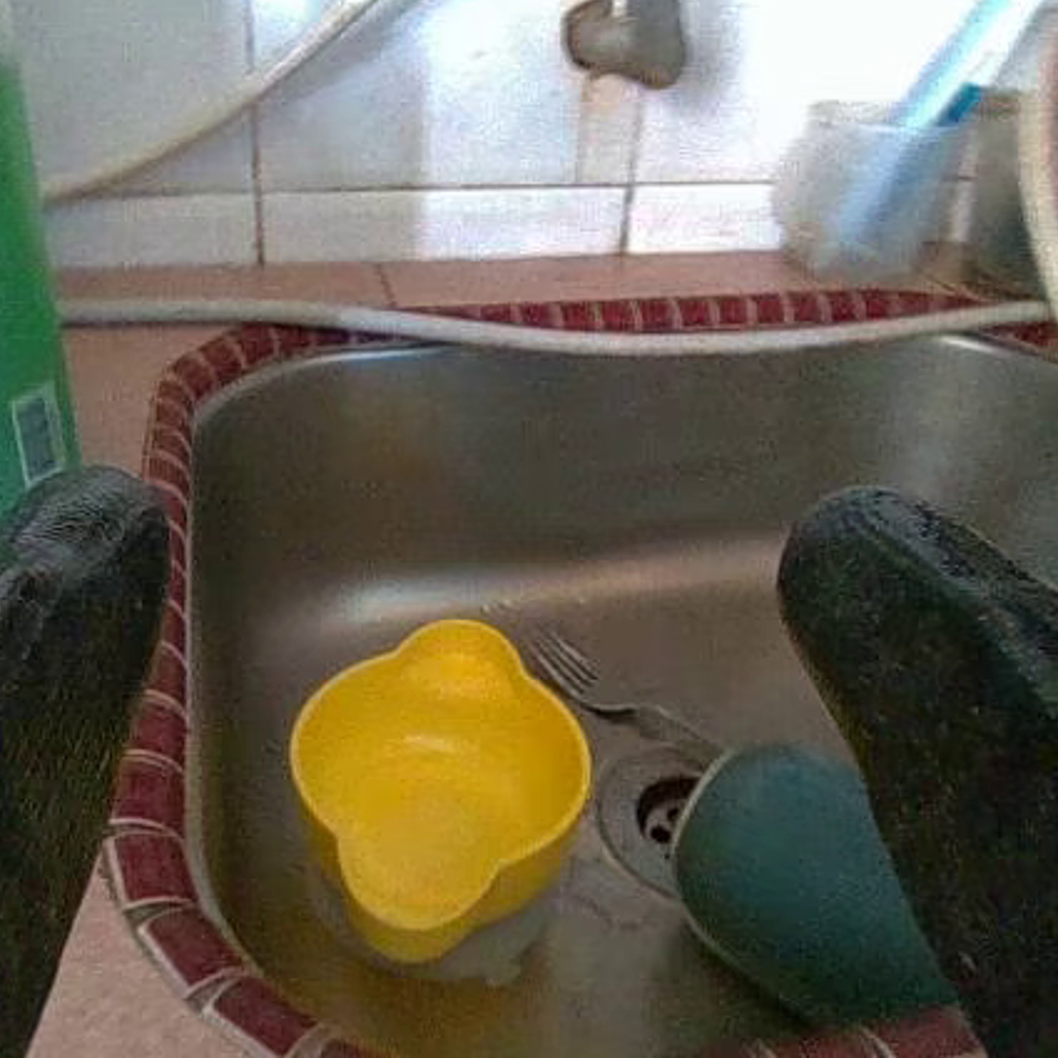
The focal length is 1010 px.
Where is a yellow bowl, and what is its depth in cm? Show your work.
Pixel: (436, 760)
Endpoints: (370, 659), (514, 912)
Size in the image = √((514 - 370)² + (912 - 659)²) = 291 px
True size ≈ 10.5 cm
Depth = focal length · true size / size in the image = 1010 · 10.5 / 291 = 36.4 cm
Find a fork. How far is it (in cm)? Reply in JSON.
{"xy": [558, 658], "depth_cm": 47.4}
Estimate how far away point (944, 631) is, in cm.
7.9
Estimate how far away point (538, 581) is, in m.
0.49
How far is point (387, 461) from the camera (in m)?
0.45
